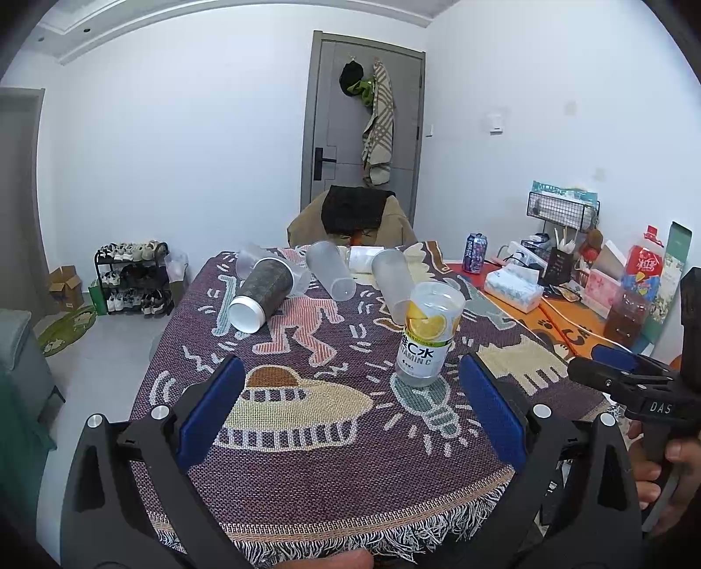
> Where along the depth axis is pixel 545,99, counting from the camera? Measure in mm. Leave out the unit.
753
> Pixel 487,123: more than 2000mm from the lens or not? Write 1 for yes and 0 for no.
0
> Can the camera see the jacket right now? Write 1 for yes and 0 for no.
1
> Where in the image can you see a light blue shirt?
no light blue shirt visible
